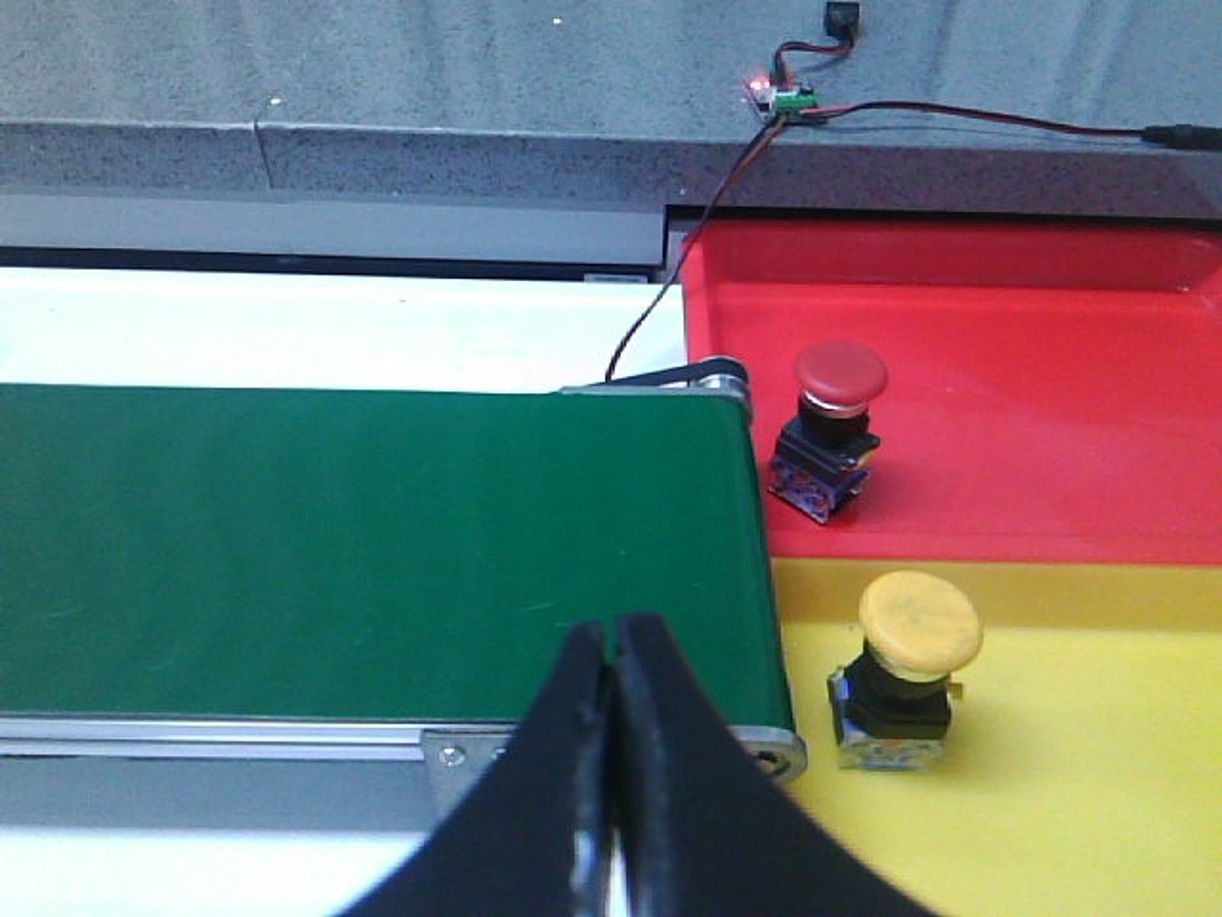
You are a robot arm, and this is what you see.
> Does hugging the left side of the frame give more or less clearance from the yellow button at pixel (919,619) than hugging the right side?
more
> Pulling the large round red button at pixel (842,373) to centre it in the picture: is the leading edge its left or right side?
left
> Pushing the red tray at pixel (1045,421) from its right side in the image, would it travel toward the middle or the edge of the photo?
the middle
